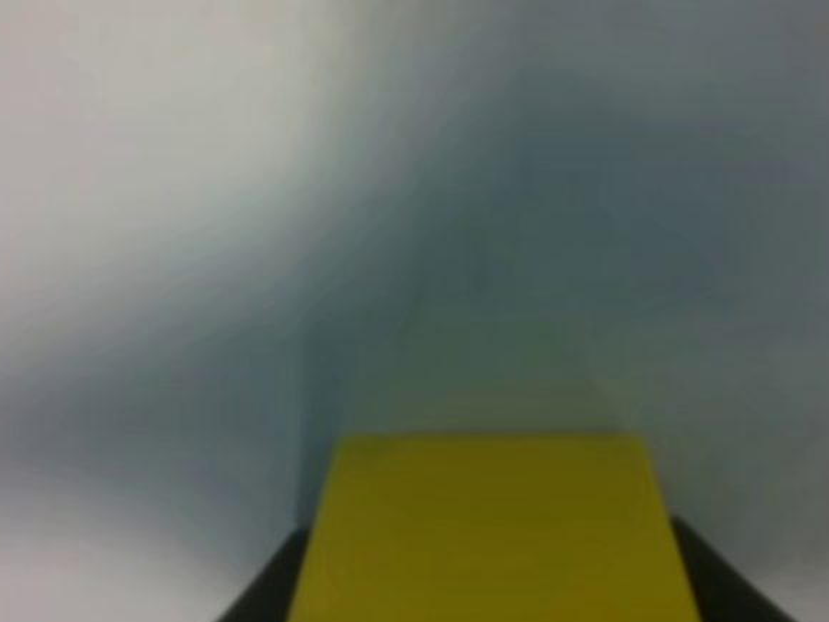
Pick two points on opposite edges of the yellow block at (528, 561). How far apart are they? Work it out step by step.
Physical size ≈ 4.0 cm
Edges: (303, 561), (681, 561)
Size in pixels = 681 - 303 = 378 px
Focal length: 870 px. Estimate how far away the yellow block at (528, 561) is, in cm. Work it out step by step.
Distance from the camera = focal length × physical size / size in pixels = 870 × 4.0 / 378 = 9.2 cm
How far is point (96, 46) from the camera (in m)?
0.095
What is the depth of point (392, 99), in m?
0.098
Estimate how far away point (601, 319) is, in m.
0.110
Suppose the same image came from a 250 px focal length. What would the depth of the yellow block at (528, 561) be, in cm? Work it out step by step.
Distance from the camera = focal length × physical size / size in pixels = 250 × 4.0 / 378 = 2.6 cm
